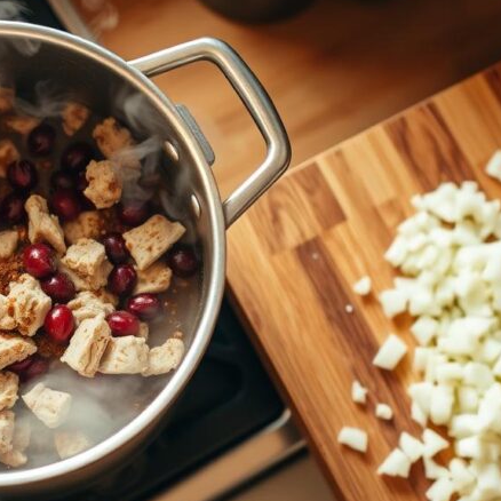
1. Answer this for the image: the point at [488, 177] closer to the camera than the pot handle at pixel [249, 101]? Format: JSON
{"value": false}
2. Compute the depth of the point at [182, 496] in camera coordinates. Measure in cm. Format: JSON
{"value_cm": 79.0}
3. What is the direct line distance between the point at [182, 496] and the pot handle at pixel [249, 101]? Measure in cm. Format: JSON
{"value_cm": 25.4}
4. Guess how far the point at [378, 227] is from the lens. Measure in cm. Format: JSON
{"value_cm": 81.7}
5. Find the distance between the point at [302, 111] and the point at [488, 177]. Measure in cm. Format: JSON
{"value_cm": 12.8}
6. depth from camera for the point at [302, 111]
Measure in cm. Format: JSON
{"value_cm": 86.0}
